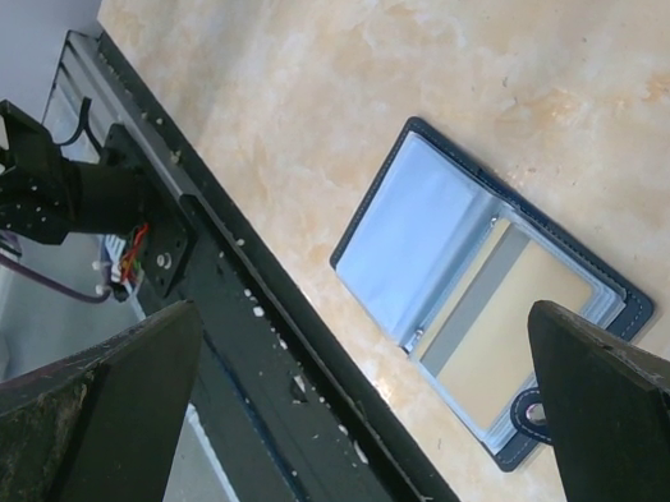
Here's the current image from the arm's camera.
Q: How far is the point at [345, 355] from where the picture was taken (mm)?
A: 339 millimeters
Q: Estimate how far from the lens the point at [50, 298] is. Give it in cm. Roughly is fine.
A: 69 centimeters
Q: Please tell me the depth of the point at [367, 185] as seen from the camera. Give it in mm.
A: 326 millimeters
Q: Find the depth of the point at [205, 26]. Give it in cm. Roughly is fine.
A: 47 centimeters
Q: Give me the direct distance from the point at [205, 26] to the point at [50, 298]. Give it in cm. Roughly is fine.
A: 40 centimeters
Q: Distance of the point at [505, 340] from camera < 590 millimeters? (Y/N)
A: Y
